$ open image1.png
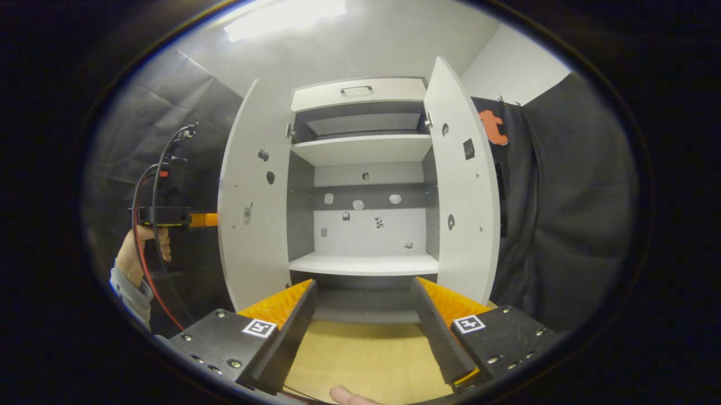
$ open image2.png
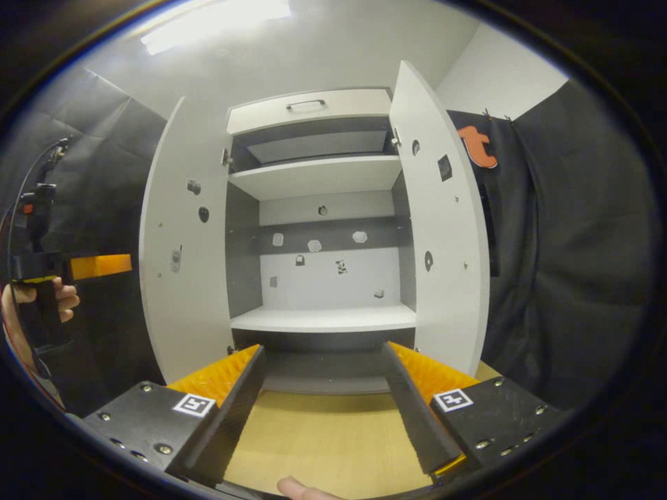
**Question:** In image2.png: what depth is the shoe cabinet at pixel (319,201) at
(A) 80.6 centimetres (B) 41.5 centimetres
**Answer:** (A) 80.6 centimetres

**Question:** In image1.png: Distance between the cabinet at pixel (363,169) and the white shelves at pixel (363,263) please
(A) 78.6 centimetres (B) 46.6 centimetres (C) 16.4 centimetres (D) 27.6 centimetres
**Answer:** (B) 46.6 centimetres

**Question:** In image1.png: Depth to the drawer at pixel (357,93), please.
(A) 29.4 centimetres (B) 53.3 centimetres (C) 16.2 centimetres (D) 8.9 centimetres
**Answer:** (B) 53.3 centimetres

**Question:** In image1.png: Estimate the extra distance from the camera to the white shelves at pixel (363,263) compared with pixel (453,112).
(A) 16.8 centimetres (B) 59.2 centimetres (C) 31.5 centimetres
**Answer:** (C) 31.5 centimetres

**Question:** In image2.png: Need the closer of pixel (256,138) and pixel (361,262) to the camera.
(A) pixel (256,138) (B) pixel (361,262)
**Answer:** (A) pixel (256,138)

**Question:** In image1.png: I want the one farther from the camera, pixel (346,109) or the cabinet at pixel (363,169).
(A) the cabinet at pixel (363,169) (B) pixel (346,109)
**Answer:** (A) the cabinet at pixel (363,169)

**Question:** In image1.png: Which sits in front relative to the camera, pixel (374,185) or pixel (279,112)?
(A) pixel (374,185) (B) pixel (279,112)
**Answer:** (B) pixel (279,112)

